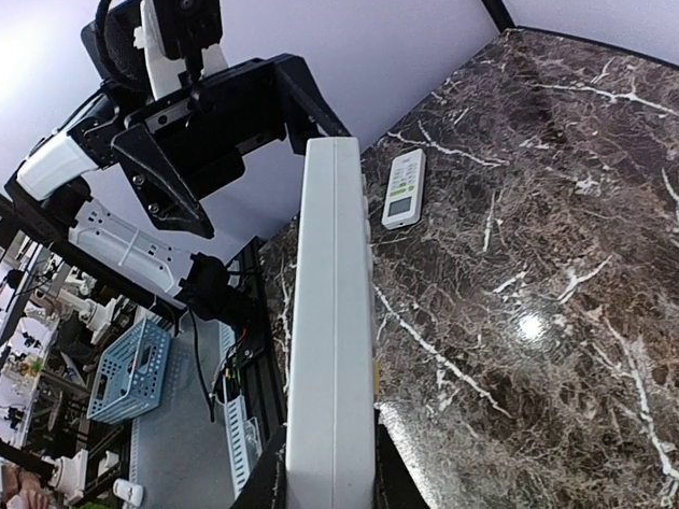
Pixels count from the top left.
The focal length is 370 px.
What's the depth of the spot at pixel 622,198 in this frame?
30.4 cm.
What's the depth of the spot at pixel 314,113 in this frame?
19.1 cm.
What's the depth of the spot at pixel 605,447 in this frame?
21.2 cm.
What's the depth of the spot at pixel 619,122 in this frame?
34.3 cm.
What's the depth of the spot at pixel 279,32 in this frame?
56.0 cm.
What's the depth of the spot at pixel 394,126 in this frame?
66.8 cm.
